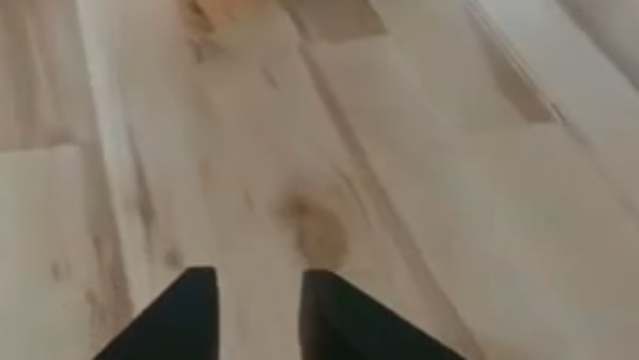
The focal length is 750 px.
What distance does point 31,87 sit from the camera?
283 millimetres

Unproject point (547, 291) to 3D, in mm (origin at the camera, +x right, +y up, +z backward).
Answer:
(71, -35, -252)

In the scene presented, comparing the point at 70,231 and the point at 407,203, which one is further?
the point at 407,203

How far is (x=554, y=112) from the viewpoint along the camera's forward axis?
31.4cm

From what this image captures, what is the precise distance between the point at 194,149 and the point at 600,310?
0.144 meters

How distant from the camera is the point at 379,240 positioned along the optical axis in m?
0.256

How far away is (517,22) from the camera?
1.169 feet

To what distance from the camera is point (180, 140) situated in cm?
27.4

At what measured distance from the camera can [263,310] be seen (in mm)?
230

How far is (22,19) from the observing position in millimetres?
312

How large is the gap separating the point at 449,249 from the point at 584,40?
14.7 cm

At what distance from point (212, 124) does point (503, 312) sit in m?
0.121

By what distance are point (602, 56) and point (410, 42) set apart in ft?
0.274

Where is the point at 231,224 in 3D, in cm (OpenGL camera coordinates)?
(-3.0, -1.5, -25.1)

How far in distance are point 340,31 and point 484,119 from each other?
0.242ft

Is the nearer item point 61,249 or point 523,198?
point 61,249

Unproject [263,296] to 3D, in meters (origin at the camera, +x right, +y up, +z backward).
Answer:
(-0.018, -0.036, -0.233)

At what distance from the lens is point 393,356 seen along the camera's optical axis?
3.08 inches

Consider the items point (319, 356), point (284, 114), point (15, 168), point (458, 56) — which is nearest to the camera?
point (319, 356)

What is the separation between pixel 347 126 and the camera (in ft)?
0.959

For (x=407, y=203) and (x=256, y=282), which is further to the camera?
(x=407, y=203)

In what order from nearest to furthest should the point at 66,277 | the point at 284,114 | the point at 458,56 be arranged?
the point at 66,277 → the point at 284,114 → the point at 458,56

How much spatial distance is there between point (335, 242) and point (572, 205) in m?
0.088
